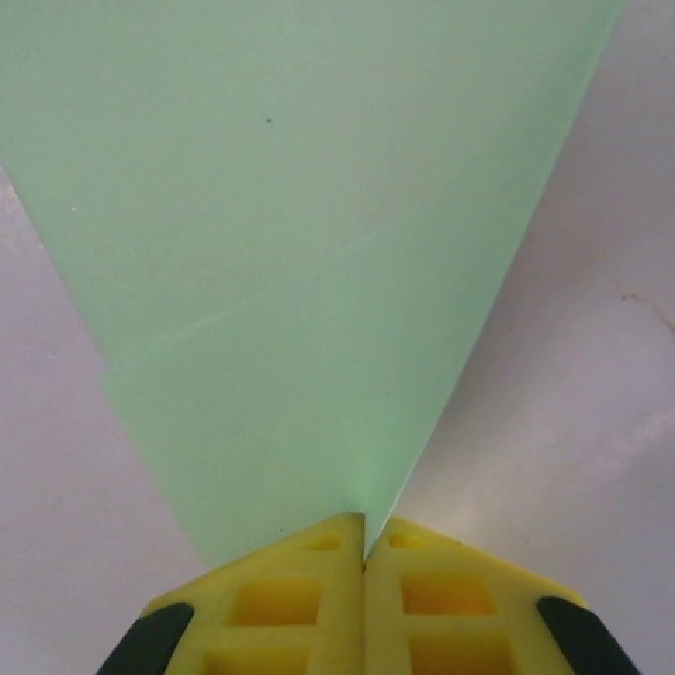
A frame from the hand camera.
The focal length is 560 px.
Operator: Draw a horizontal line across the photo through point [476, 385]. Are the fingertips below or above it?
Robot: Below.
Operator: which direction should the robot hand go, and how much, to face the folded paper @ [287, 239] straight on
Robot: Left 0.013m and up 0.046m.
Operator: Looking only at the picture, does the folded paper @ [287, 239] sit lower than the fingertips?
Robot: No.
